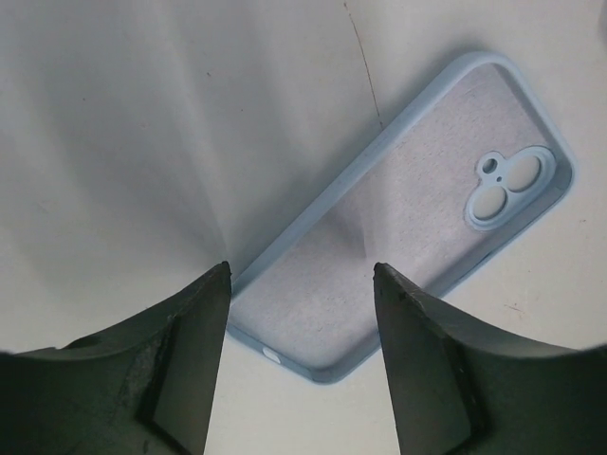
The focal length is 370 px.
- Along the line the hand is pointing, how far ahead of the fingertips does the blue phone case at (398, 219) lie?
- 21 millimetres
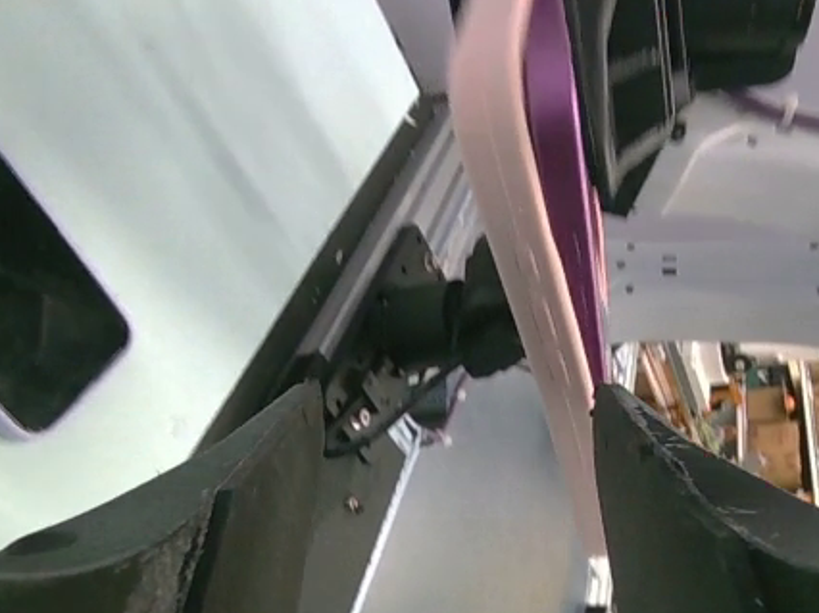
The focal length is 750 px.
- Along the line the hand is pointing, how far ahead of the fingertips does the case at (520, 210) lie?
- 12 millimetres
